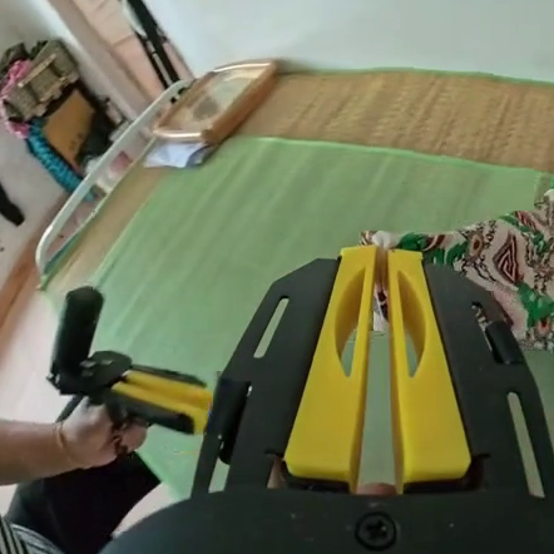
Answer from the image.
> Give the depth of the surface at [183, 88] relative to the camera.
123.4 centimeters.
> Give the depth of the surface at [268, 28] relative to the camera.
88.8 centimeters.
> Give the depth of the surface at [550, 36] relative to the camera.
42.7 centimeters.
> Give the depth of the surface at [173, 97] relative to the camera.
122.7 centimeters.
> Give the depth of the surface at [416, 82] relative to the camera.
69.1 centimeters.
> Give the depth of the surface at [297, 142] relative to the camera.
78.7 centimeters.
